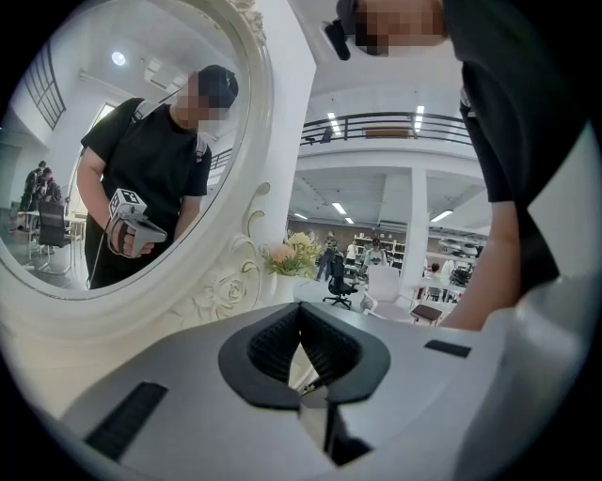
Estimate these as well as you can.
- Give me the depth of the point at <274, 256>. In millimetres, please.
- 351 millimetres
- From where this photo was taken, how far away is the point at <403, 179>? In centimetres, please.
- 216.4 centimetres
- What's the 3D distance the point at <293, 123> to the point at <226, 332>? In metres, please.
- 0.556 metres
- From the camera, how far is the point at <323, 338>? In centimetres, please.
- 7.8 centimetres
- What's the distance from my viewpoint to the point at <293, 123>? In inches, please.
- 15.9 inches
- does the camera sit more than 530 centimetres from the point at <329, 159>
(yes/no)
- No
